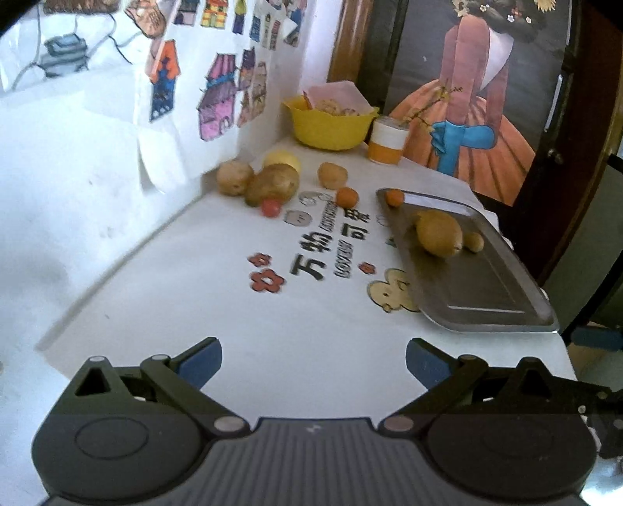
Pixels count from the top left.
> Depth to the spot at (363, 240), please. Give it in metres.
0.337 metres.
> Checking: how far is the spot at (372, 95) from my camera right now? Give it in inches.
32.0 inches, roughly.
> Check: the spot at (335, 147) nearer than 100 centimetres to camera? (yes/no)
yes
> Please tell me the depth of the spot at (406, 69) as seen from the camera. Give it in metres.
I'd say 0.731 metres.
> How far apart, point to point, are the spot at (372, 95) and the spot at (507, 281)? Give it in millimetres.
It comes to 773 millimetres.
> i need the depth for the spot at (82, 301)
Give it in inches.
Estimated at 7.2 inches.
